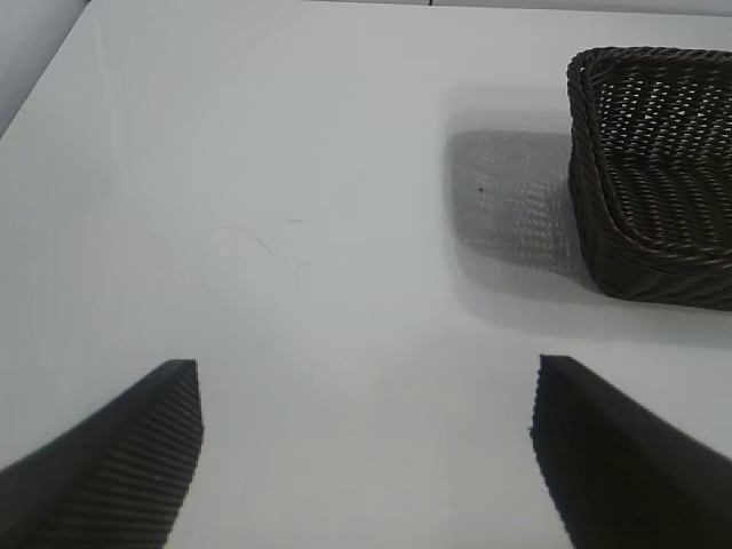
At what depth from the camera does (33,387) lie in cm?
36.0

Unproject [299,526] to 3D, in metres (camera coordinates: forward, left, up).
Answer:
(0.320, 0.040, -0.144)

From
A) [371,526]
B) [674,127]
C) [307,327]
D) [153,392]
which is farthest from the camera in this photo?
[674,127]

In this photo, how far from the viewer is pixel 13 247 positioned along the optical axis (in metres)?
0.426

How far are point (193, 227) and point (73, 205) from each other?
3.73 inches

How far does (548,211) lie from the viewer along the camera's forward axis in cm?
47.3

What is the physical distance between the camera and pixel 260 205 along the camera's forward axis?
46.3 cm

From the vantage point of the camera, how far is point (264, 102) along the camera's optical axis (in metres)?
0.541

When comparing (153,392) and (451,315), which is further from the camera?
(451,315)

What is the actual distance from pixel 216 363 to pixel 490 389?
17.4 centimetres

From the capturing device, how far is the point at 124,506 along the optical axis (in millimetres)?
87

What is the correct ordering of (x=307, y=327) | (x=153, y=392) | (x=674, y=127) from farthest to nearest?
1. (x=674, y=127)
2. (x=307, y=327)
3. (x=153, y=392)

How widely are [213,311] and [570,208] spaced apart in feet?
0.939

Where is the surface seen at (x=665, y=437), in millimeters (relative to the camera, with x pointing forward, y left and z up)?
(88, -43, -26)

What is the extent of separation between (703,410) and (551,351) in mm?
95

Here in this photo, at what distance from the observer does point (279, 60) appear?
0.580 meters

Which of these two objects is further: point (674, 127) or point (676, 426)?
point (674, 127)

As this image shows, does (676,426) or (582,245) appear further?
(582,245)

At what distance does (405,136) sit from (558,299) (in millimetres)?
199

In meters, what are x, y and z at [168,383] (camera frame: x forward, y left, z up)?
(0.104, 0.036, -0.022)

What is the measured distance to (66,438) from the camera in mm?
87

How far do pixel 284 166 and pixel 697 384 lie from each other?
0.341 m

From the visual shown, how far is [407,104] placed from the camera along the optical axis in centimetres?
54.7
